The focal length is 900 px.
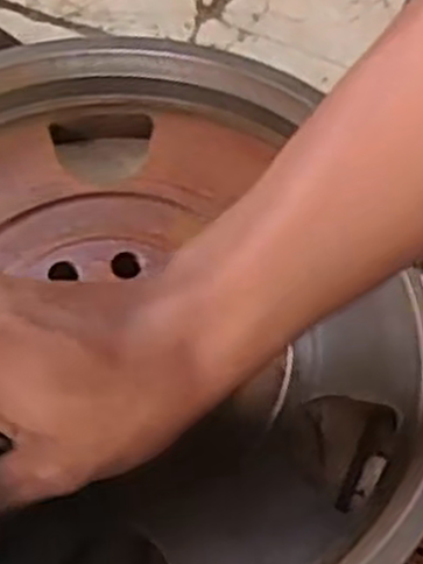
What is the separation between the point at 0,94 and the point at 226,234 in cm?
18.7

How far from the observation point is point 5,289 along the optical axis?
1.046ft

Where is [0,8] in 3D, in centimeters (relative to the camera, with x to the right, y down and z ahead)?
(-12.4, -15.7, 54.2)

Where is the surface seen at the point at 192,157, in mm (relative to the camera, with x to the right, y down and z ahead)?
(-10, -61, 464)

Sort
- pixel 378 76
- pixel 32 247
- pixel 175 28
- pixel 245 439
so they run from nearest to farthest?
1. pixel 378 76
2. pixel 245 439
3. pixel 32 247
4. pixel 175 28

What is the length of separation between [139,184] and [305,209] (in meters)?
0.163

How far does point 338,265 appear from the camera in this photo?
0.310 metres

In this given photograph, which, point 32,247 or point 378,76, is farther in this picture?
point 32,247

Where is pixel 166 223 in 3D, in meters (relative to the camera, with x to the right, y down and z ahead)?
(-0.022, -0.028, 0.442)

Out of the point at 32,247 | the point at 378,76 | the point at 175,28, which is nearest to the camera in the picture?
the point at 378,76

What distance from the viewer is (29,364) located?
0.996 feet

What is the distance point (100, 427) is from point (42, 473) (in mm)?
31

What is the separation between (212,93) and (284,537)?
8.87 inches

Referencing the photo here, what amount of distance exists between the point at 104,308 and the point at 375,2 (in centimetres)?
32.5

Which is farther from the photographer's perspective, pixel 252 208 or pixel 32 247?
pixel 32 247

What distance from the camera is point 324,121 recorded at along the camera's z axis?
12.42 inches

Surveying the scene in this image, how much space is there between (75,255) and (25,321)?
0.120 m

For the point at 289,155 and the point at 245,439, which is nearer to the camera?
the point at 289,155

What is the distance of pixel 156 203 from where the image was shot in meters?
0.449

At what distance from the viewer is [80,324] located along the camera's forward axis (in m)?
0.313

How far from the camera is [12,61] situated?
456mm

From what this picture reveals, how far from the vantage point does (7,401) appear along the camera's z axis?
30.6cm

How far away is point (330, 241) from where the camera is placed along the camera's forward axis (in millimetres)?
308
